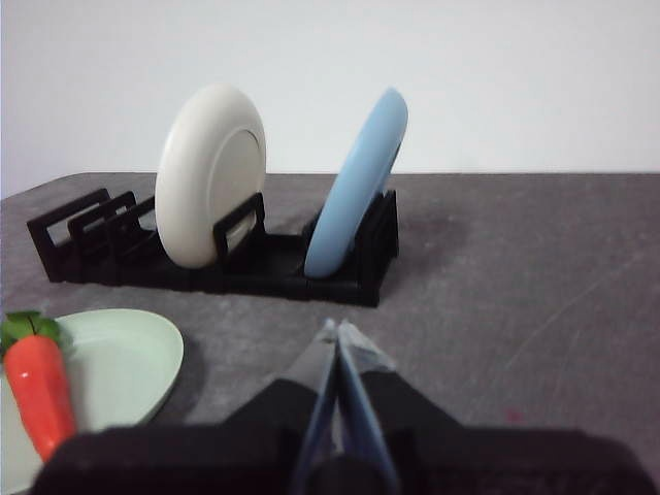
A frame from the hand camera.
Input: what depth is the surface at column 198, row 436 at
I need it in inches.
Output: I'd say 2.2 inches.
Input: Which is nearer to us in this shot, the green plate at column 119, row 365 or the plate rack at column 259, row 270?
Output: The green plate, I think.
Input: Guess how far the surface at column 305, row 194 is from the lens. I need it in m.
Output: Roughly 0.746 metres from the viewpoint.
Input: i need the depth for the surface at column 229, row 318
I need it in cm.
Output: 44.5 centimetres or so.
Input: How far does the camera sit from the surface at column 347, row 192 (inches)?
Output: It's roughly 14.7 inches from the lens.
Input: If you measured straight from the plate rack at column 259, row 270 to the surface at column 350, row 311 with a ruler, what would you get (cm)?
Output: About 13.1 centimetres.
